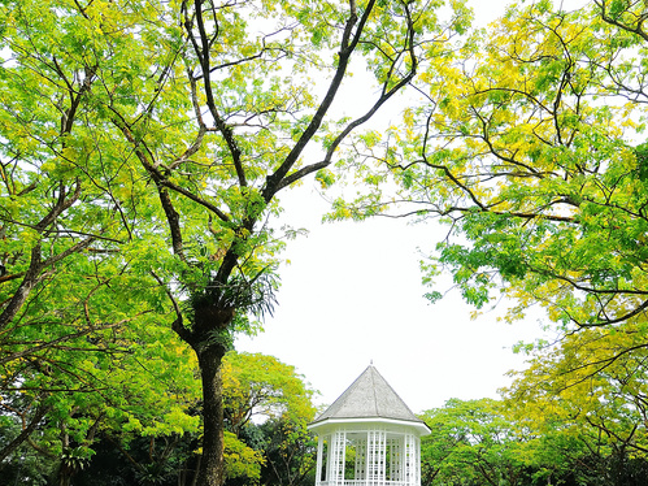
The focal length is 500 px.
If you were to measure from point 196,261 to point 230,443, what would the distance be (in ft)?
59.5

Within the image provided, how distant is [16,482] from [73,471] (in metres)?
4.40

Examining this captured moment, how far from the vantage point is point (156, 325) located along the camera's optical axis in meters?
12.3

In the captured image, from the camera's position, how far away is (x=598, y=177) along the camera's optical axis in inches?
256

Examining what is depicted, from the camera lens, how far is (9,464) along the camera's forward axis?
2353 centimetres

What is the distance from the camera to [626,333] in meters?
10.5

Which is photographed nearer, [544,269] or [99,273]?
[544,269]

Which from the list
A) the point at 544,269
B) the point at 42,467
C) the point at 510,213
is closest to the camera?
the point at 544,269

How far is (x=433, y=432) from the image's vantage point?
33.1 m

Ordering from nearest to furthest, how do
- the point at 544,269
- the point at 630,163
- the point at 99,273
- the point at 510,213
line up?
the point at 630,163
the point at 544,269
the point at 510,213
the point at 99,273

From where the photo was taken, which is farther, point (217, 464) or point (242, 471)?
point (242, 471)

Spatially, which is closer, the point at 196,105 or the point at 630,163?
the point at 630,163

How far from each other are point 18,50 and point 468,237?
25.4 ft

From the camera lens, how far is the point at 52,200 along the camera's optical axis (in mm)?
12854

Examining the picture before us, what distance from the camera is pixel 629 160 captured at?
5.82 meters

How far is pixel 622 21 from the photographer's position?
819 cm

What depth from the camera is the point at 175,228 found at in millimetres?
8704

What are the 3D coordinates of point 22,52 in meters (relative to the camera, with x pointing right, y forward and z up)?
(-4.68, 8.70, 3.00)

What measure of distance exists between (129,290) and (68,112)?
507 centimetres

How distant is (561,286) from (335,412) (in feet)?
51.7

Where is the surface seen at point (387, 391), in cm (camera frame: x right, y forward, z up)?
(342, 2573, -775)

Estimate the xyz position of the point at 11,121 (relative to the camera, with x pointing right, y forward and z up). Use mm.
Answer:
(-5601, 10025, 2200)

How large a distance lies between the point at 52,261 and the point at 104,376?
4.54 meters
